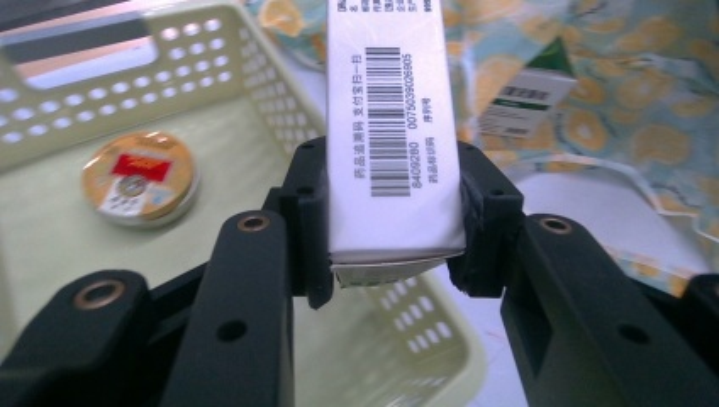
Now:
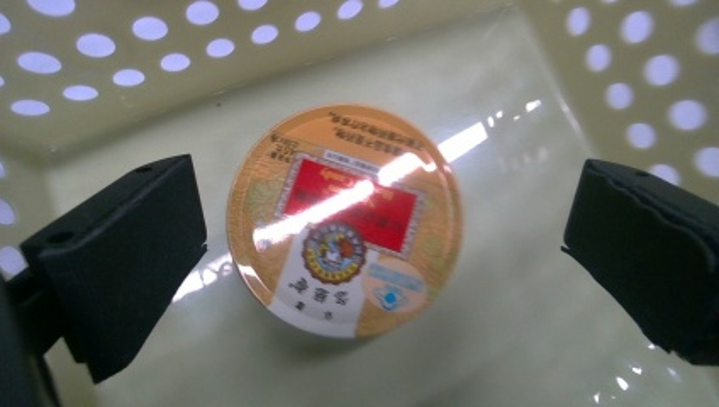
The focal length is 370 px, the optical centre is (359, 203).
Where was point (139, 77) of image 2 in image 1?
[43, 130]
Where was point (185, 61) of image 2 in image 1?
[68, 123]
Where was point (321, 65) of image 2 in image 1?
[143, 124]
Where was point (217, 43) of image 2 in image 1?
[85, 113]
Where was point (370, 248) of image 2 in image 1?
[149, 182]
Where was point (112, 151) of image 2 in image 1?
[26, 168]
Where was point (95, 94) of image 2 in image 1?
[20, 138]
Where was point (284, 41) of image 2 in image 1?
[119, 113]
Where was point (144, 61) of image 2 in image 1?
[47, 122]
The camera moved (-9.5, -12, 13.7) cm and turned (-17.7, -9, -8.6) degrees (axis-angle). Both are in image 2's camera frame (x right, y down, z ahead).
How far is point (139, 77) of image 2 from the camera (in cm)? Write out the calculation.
Match in image 1: (43, 130)
Lens distortion: small
Corrected for the turn = (43, 130) rotated by (17.7, 9, 8.6) degrees = (122, -29)
Disparity in y = -29 − 77 = -106 px
Pixels from centre = -29 − 203 = -232 px
Depth = (focal length × move down − pixels from centre × move ahead) / disparity = (370 × (-12) − (-232) × 13.7) / (-106) = (-4440 − (-3178.4)) / (-106) = -1261.6 / (-106) = 11.9 cm
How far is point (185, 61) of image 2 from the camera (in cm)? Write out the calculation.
Match in image 1: (68, 123)
Lens distortion: small
Corrected for the turn = (68, 123) rotated by (17.7, 9, 8.6) degrees = (145, -35)
Disparity in y = -35 − 61 = -96 px
Pixels from centre = -35 − 203 = -238 px
Depth = (focal length × move down − pixels from centre × move ahead) / disparity = (370 × (-12) − (-238) × 13.7) / (-96) = (-4440 − (-3260.6)) / (-96) = -1179.4 / (-96) = 12.3 cm
